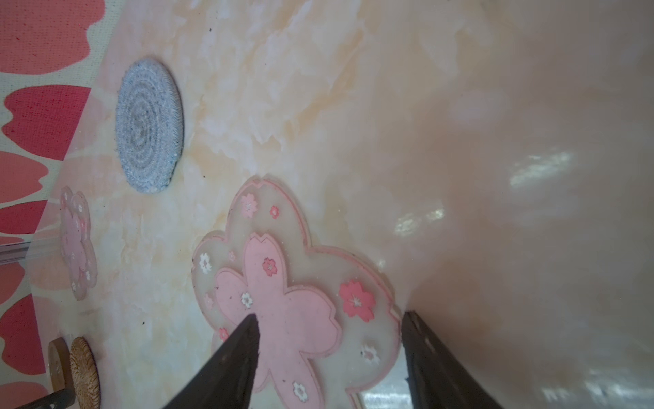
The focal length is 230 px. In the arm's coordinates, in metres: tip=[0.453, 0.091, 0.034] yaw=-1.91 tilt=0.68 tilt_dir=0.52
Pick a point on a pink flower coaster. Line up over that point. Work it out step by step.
Pink flower coaster: at (318, 299)
Spot straight below the gripper: (349, 305)
Gap right in the picture ~ -0.018 m
Gap up in the picture ~ -0.001 m
Picture right, in the arm's axes = (cos(yaw), sin(yaw)) = (cos(-1.91), sin(-1.91)) = (-0.333, -0.943)
Picture up, in the arm's axes = (-sin(yaw), cos(yaw)) = (0.943, -0.333)
Move = gap right * picture right + gap up * picture up = -0.018 * (-0.333, -0.943) + (-0.001) * (0.943, -0.333) = (0.005, 0.017) m
New position = tip + move = (0.453, 0.091) + (0.005, 0.017) = (0.458, 0.108) m
Distance to move = sqrt(0.005**2 + 0.017**2) = 0.018 m
Lined up already (within 0.02 m)? 0.018 < 0.02, so yes
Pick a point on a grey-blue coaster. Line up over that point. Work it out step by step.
Grey-blue coaster: at (148, 109)
Spot straight below the gripper: (349, 305)
Gap right in the picture ~ -0.178 m
Gap up in the picture ~ 0.113 m
Picture right, in the arm's axes = (cos(yaw), sin(yaw)) = (cos(-1.91), sin(-1.91)) = (-0.333, -0.943)
Picture up, in the arm's axes = (-sin(yaw), cos(yaw)) = (0.943, -0.333)
Move = gap right * picture right + gap up * picture up = -0.178 * (-0.333, -0.943) + 0.113 * (0.943, -0.333) = (0.166, 0.130) m
New position = tip + move = (0.453, 0.091) + (0.166, 0.130) = (0.619, 0.221) m
Distance to move = sqrt(0.166**2 + 0.130**2) = 0.211 m
Lined up already (within 0.02 m)? 0.211 >= 0.02, so no
